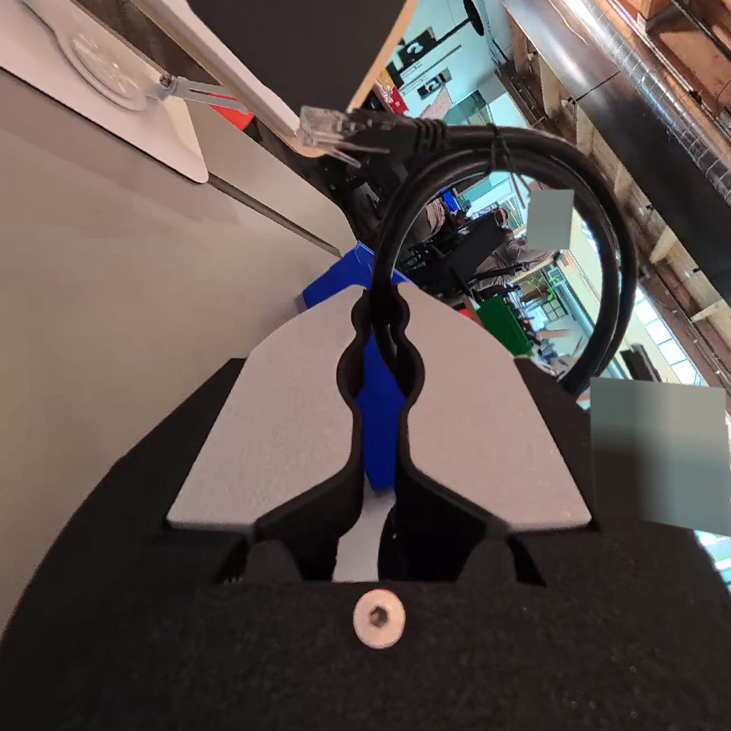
1. Verify: the spot at pixel (340, 492) has smaller depth from the camera than the spot at pixel (70, 230). (Y/N)
Y
2. Would you say the spot at pixel (525, 602) sits under 1 inch away from the camera? (Y/N)
N
3. What's the range from the camera to the spot at pixel (165, 228) in inches?
Depth: 15.0 inches.
4. I'm wondering how far the spot at pixel (340, 492) is from the spot at pixel (507, 676). (in inches)
Just about 1.3 inches.
